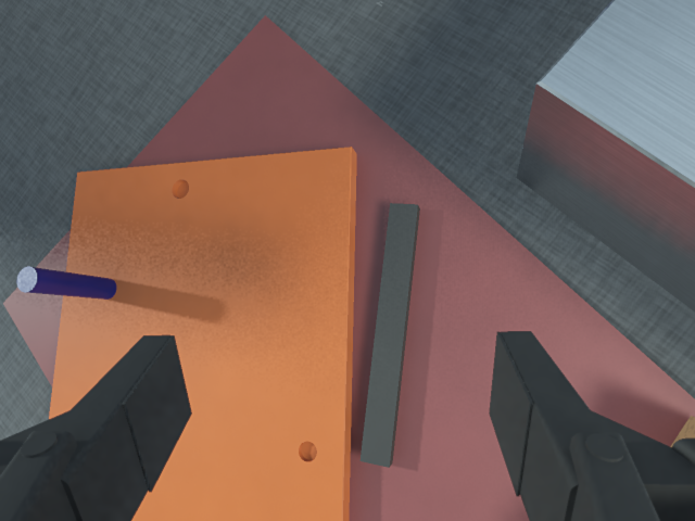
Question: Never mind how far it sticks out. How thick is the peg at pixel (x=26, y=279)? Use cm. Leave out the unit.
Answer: 1.2

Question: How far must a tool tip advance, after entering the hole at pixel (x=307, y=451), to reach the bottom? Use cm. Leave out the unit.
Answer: 0.3

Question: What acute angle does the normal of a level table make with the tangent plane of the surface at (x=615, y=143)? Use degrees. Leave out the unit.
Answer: 0

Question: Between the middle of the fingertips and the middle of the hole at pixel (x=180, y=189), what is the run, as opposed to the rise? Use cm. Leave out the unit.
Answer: 15.2

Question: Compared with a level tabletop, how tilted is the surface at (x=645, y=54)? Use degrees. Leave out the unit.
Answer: 0

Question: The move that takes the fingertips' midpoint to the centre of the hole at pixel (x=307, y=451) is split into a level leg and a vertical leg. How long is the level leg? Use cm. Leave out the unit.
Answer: 6.6

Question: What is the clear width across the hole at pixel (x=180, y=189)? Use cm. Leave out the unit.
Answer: 1.1

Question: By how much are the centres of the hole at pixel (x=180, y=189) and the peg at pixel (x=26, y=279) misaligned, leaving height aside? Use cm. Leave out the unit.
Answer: 6.9

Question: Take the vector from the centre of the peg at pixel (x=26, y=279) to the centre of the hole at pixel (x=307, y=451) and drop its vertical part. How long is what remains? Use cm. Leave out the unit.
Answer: 14.4

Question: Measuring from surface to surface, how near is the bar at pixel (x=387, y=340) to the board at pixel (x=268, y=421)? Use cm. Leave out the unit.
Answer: 0.7

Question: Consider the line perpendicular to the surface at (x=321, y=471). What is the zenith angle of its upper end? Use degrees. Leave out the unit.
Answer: 0

